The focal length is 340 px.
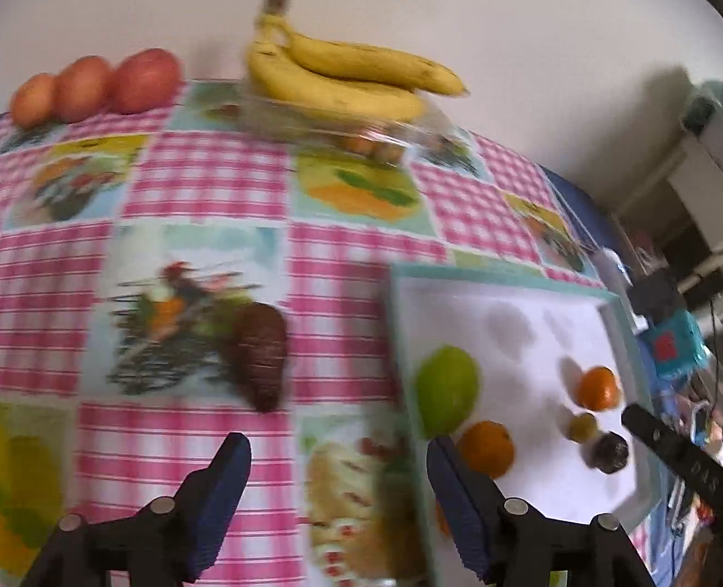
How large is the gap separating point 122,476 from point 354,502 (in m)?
0.12

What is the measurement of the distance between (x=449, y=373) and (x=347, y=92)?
0.23 m

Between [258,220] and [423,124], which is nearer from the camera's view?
[258,220]

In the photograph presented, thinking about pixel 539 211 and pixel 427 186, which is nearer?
pixel 427 186

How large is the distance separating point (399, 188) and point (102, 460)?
0.29m

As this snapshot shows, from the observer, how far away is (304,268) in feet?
0.70

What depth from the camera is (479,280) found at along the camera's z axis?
0.23 m

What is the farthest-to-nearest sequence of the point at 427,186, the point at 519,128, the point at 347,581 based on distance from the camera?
the point at 519,128 → the point at 427,186 → the point at 347,581

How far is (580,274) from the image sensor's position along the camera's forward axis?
332mm

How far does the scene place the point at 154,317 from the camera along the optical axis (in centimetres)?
16.8

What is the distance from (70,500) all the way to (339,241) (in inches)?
9.14

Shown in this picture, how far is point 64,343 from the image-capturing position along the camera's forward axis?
5.48 inches

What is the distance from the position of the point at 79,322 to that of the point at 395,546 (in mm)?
225

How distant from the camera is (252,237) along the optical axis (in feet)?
0.70

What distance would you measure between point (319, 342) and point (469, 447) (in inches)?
4.13

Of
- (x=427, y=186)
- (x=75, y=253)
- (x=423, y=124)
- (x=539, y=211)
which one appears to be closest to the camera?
(x=75, y=253)

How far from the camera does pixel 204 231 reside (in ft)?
0.67

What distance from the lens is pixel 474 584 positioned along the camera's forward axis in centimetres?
14.1

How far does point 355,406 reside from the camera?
181mm

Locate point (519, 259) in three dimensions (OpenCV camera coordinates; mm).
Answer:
(149, -36, 295)

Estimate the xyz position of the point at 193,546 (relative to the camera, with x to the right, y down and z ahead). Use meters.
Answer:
(-0.036, 0.054, 0.052)

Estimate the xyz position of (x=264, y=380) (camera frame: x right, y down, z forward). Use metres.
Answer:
(-0.046, 0.040, 0.151)
